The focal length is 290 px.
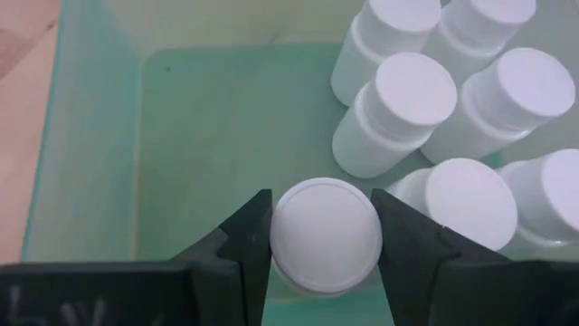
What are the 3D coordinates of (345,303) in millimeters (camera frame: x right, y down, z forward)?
(30, 75, 158)

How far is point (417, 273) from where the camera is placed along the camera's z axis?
68 millimetres

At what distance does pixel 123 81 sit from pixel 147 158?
4.6cm

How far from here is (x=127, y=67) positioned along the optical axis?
0.176 meters

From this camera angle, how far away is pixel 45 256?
0.100 m

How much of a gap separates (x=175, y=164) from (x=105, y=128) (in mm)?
42

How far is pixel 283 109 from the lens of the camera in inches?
7.63

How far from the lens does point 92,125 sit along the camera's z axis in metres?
0.135

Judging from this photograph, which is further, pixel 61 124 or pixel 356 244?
pixel 61 124

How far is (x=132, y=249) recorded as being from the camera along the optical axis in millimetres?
157

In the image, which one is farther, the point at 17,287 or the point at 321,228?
the point at 321,228

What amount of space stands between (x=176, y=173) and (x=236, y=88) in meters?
0.068

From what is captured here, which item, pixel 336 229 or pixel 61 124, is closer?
pixel 336 229

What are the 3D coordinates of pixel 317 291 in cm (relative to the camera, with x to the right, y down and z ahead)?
(0.9, 3.8, 8.7)

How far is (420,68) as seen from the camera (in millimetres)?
126

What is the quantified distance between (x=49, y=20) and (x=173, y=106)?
0.366 feet

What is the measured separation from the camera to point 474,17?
146 mm
